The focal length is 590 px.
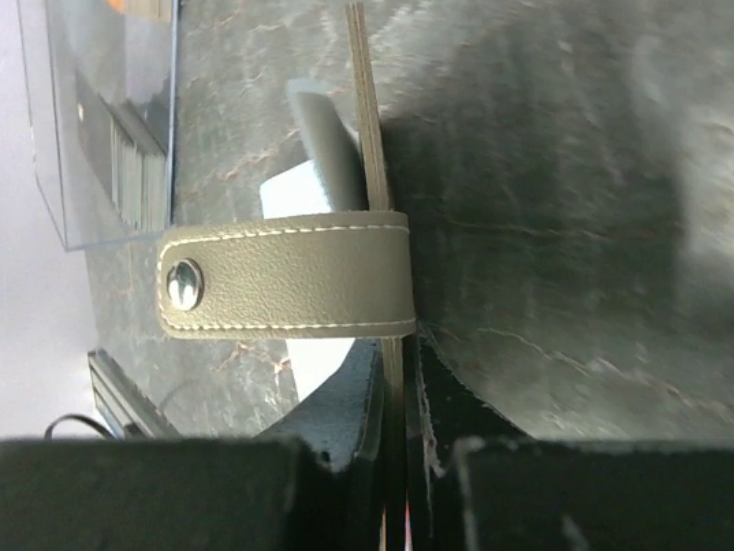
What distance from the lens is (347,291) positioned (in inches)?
3.94

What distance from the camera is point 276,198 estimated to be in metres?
0.258

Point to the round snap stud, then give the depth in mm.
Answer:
[185, 285], 109 mm

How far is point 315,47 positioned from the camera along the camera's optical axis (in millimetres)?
214

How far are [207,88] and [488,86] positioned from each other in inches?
7.69

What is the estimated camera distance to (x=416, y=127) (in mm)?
175

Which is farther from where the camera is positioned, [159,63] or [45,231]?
[45,231]

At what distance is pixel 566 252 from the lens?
0.139 metres

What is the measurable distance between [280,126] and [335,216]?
156 mm

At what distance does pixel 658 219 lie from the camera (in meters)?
0.118

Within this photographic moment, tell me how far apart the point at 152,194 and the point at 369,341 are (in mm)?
284

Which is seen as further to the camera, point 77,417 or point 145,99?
point 77,417

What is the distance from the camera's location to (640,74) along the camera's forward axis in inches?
4.55

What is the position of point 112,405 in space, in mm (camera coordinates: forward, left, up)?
(682, 285, -146)

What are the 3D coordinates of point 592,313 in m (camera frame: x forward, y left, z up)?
(0.135, -0.053, -0.009)

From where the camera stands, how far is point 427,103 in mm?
170

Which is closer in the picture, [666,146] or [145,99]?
[666,146]

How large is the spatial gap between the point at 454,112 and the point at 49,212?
0.684m
